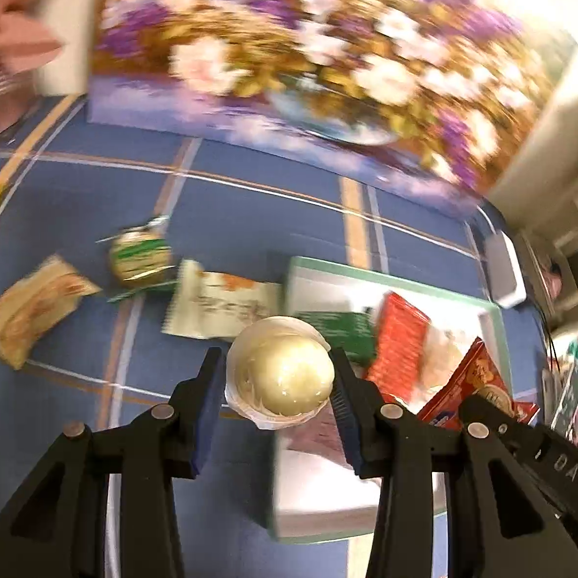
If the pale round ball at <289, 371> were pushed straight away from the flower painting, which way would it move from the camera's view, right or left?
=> Left.
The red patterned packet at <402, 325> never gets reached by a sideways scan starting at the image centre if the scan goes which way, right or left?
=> Left.
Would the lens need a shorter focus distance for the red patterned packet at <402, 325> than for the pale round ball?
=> No.
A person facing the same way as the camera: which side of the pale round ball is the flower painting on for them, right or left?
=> Right.
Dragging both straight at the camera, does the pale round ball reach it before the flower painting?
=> Yes.
